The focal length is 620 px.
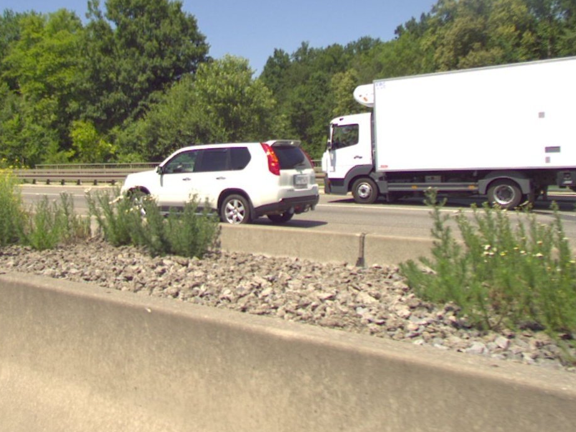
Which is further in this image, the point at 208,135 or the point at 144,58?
the point at 144,58

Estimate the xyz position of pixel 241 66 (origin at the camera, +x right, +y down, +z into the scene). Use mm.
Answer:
(-2376, -7436, 31554)

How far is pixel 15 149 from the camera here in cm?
4529

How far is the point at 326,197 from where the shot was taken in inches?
444

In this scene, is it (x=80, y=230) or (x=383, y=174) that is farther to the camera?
(x=383, y=174)

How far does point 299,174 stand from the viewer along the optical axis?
11346 millimetres

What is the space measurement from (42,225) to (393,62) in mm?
68966

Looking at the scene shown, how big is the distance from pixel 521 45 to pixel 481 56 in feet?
22.1

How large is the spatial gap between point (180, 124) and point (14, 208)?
970 inches

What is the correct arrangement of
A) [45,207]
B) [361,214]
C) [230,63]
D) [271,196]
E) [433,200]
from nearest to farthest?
1. [433,200]
2. [45,207]
3. [361,214]
4. [271,196]
5. [230,63]

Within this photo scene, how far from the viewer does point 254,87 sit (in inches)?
1190

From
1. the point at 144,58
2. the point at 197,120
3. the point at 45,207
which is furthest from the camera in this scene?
the point at 144,58

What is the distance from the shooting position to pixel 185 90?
31.5 meters

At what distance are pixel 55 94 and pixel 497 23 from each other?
39.7 meters

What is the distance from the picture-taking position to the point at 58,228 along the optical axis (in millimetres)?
5302

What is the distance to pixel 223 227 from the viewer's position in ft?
16.9

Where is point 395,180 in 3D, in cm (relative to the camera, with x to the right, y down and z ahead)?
(179, -60, 1107)

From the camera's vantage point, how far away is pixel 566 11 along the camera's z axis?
185 ft

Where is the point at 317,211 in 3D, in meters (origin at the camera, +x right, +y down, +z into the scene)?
(0.48, -0.08, 11.15)

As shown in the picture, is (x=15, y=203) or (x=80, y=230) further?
(x=80, y=230)

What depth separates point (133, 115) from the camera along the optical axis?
112ft

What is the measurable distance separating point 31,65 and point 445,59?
119 feet

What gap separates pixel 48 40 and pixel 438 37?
37093 millimetres
